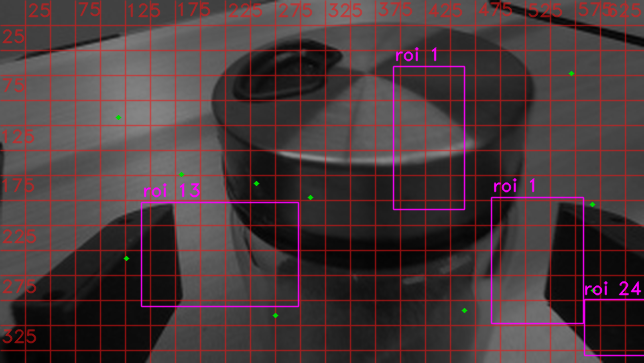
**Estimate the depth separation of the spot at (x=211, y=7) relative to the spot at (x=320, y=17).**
Around 1.12 m

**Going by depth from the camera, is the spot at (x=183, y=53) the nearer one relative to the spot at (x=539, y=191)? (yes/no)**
No

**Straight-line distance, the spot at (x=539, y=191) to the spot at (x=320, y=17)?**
Around 0.28 m

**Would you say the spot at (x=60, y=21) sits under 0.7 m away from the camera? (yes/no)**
No

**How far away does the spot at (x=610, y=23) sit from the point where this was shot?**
Around 0.34 m

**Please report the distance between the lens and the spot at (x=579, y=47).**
Around 0.31 m

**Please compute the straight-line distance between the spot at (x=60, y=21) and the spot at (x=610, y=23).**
Around 1.49 m

